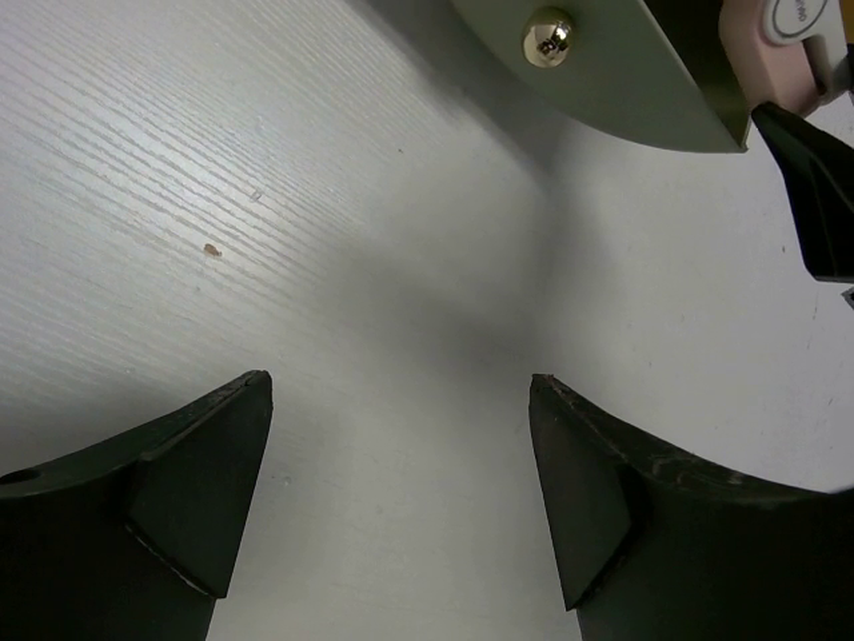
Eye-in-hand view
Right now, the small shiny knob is 0.161 metres from the gripper tips.
